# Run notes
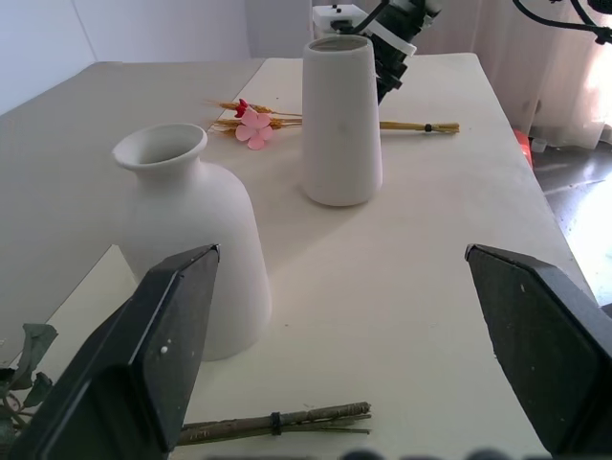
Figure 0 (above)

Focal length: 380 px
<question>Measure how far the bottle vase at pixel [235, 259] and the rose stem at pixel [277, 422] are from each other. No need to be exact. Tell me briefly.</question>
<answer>Close to 0.10 m.</answer>
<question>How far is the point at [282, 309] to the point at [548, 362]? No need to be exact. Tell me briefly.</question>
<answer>Somewhere around 0.22 m.</answer>
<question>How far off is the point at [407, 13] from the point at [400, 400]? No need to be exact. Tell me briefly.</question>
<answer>It's about 0.36 m.</answer>
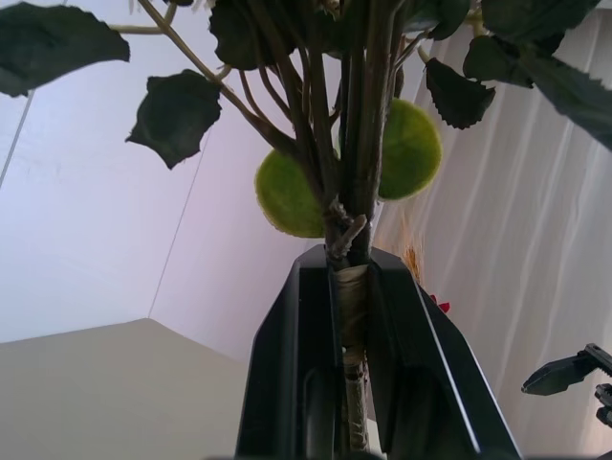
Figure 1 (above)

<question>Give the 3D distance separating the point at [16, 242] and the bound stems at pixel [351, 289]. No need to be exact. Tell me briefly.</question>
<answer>0.64 m</answer>
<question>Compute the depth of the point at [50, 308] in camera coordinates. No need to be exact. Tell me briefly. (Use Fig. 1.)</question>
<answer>That's 0.63 m.</answer>
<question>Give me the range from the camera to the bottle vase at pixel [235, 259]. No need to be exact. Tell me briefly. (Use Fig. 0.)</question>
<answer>I'd say 0.22 m.</answer>
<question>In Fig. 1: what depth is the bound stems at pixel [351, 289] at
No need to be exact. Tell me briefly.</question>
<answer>It's 0.08 m away.</answer>
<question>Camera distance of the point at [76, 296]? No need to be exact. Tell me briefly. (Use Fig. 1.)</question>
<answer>The depth is 0.68 m.</answer>
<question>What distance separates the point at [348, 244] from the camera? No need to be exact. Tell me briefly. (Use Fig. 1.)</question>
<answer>Depth: 0.08 m.</answer>
